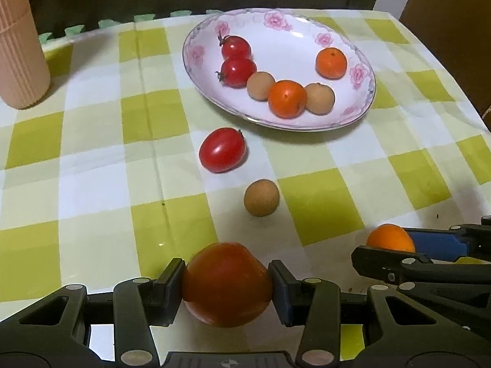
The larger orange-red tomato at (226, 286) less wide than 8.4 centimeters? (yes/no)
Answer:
Yes
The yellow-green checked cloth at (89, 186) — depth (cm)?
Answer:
22 centimeters
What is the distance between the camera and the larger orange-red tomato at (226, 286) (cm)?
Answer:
12 centimeters
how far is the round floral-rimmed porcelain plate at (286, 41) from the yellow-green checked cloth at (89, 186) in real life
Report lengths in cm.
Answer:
25 centimeters
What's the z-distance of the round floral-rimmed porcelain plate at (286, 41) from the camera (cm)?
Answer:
31 centimeters
